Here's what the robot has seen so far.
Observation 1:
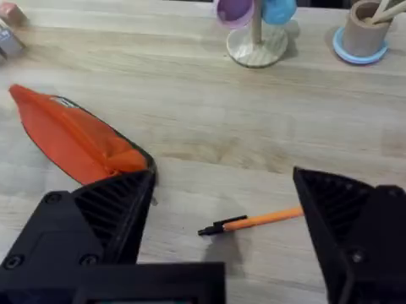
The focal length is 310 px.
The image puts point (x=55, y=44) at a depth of 578 millimeters.
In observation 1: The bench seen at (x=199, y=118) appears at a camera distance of 465 millimeters.
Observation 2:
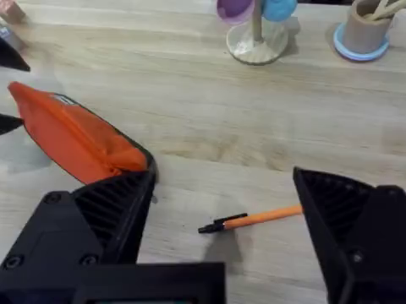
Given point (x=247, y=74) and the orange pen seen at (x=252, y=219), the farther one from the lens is point (x=247, y=74).
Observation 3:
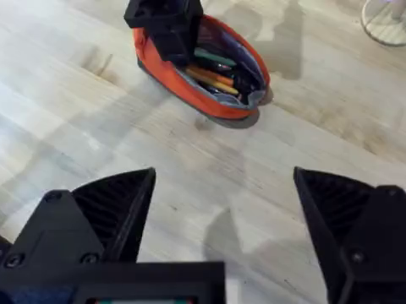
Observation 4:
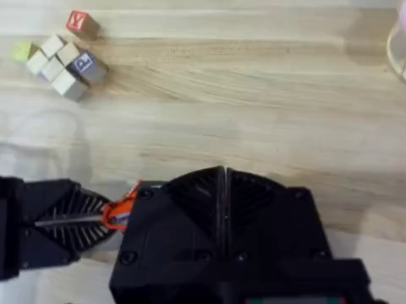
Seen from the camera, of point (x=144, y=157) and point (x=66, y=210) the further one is point (x=144, y=157).
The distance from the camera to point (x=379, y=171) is 336 millimeters.
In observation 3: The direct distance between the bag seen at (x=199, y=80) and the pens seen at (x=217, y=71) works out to 30 millimeters.
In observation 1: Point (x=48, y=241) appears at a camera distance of 119 millimeters.
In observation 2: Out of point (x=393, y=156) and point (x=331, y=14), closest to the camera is point (x=393, y=156).
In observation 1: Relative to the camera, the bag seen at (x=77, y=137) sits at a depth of 377 millimeters.
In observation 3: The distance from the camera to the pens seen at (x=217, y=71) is 462 millimeters.
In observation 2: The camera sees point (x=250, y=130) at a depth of 440 millimeters.
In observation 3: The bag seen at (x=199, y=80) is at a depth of 464 millimeters.
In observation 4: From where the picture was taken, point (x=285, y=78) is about 386 millimeters away.
